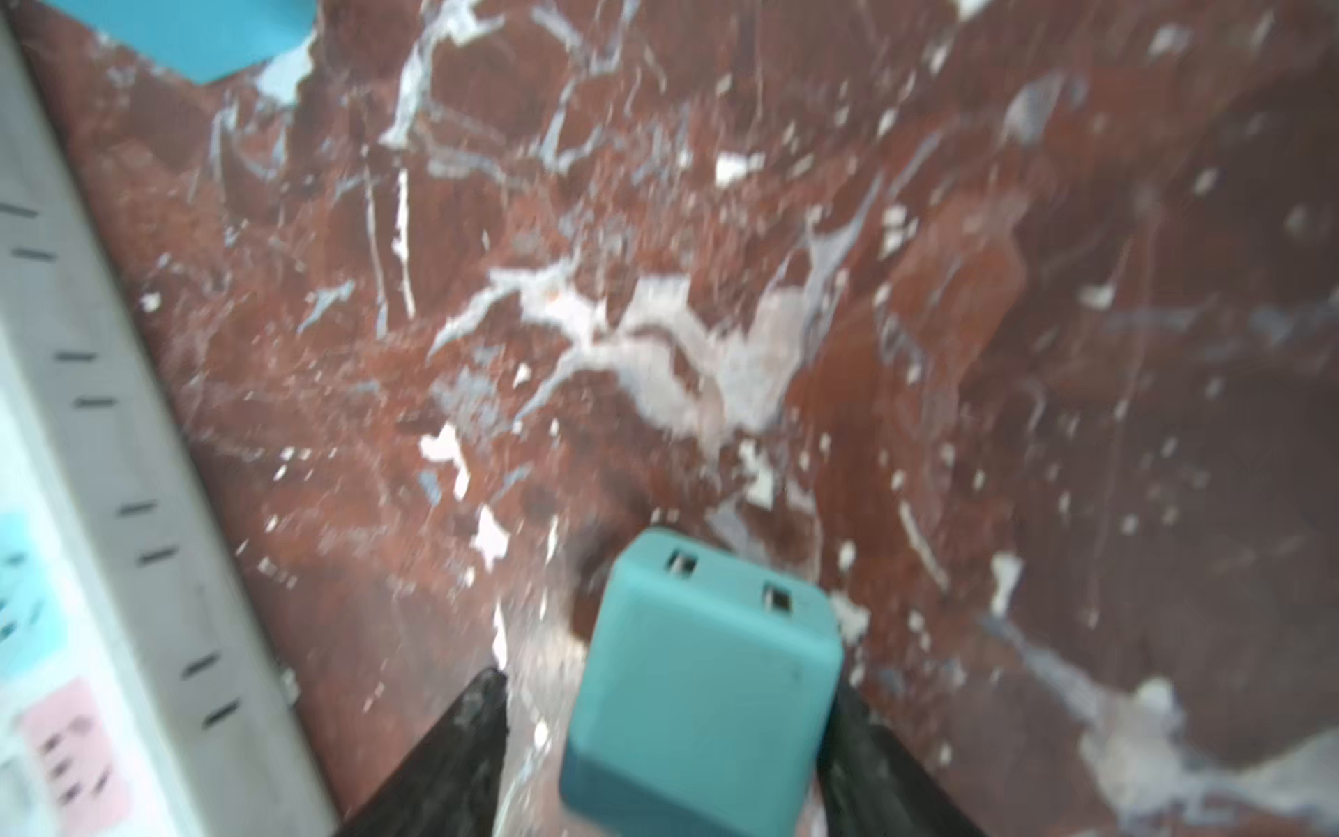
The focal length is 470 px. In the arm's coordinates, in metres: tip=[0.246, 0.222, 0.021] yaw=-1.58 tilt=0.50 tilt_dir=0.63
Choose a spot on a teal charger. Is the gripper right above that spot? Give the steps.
Teal charger: at (713, 664)
Where the gripper would land: (646, 691)
Offset right in the image ~ 0.016 m
Offset up in the image ~ 0.015 m
Image right, in the arm's axes = (cos(yaw), sin(yaw)) = (cos(-1.58), sin(-1.58)) = (-0.009, -1.000)
Image up, in the arm's axes = (-sin(yaw), cos(yaw)) = (1.000, -0.009)
Move = offset right * image right + offset up * image up = 0.016 * (-0.009, -1.000) + 0.015 * (1.000, -0.009) = (0.015, -0.016) m
Target = tip + move = (0.246, 0.222) + (0.015, -0.016) = (0.261, 0.206) m
Length of the move = sqrt(0.015**2 + (-0.016)**2) = 0.022 m
Lined up (within 0.02 m)? 0.022 >= 0.02, so no
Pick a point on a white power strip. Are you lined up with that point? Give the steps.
White power strip: at (150, 739)
Where the gripper would land: (646, 691)
Offset right in the image ~ -0.116 m
Offset up in the image ~ -0.021 m
Image right, in the arm's axes = (cos(yaw), sin(yaw)) = (cos(-1.58), sin(-1.58)) = (-0.009, -1.000)
Image up, in the arm's axes = (-sin(yaw), cos(yaw)) = (1.000, -0.009)
Move = offset right * image right + offset up * image up = -0.116 * (-0.009, -1.000) + (-0.021) * (1.000, -0.009) = (-0.020, 0.116) m
Target = tip + move = (0.246, 0.222) + (-0.020, 0.116) = (0.226, 0.338) m
Length of the move = sqrt((-0.020)**2 + 0.116**2) = 0.118 m
Lined up (within 0.02 m)? 0.118 >= 0.02, so no
